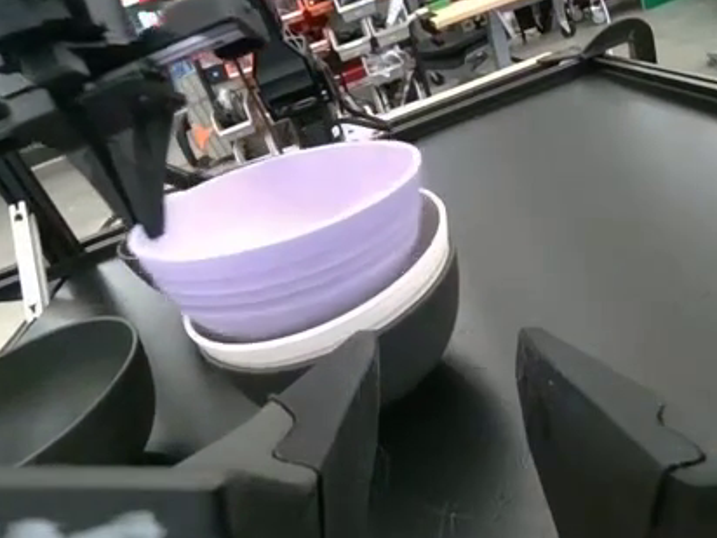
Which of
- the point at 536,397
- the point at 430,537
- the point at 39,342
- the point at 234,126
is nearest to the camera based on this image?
the point at 536,397

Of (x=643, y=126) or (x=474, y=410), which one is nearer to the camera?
(x=474, y=410)

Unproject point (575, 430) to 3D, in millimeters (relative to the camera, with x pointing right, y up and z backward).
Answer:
(30, -23, -77)

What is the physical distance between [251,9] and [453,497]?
25.5cm

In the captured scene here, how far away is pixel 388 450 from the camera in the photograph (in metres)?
0.296

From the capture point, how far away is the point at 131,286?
25.87 inches

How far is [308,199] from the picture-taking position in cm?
35.6

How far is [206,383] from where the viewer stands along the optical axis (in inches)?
16.50

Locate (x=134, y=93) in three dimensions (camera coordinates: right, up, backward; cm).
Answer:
(-10.8, 8.5, -27.6)

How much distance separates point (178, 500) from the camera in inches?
1.40

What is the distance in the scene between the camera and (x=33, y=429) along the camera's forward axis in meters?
0.374

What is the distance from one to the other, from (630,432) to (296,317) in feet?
0.639

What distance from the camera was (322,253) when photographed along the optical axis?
0.232 m

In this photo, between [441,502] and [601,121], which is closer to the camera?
[441,502]

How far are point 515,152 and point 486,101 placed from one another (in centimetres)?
19.6

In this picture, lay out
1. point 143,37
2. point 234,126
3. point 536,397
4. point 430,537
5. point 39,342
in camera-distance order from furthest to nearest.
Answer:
point 234,126 → point 39,342 → point 143,37 → point 430,537 → point 536,397

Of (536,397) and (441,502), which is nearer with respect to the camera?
(536,397)

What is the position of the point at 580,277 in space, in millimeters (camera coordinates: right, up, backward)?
(142, -6, -351)

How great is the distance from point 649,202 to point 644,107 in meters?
0.200

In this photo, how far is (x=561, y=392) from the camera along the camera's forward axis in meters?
0.081

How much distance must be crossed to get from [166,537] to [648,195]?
432mm

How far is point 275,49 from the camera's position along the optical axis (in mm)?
649

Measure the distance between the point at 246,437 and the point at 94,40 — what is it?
0.272m
